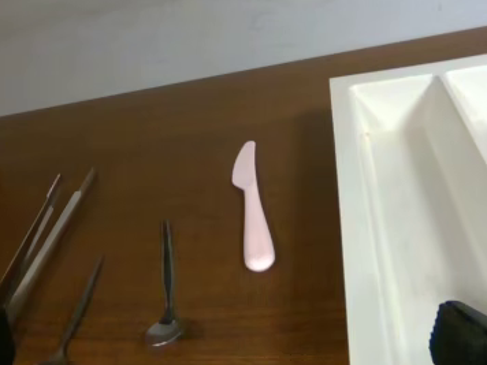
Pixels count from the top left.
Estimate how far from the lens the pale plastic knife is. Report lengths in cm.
31.6 centimeters
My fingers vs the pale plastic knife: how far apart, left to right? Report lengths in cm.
Right: 2.4 centimeters
